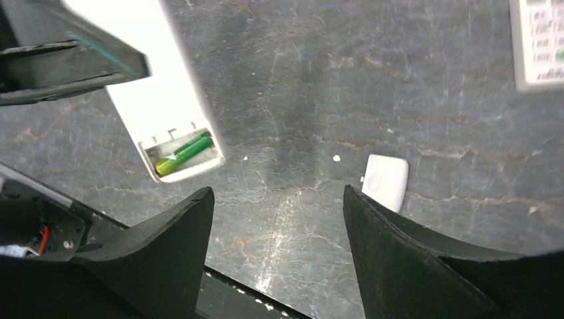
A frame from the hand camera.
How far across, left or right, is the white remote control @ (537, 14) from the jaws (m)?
right 0.20
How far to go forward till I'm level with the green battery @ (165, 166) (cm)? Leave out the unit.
4
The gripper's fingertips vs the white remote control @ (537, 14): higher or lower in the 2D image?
lower
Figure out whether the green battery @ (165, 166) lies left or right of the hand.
left
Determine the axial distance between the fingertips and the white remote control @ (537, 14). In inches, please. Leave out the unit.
6
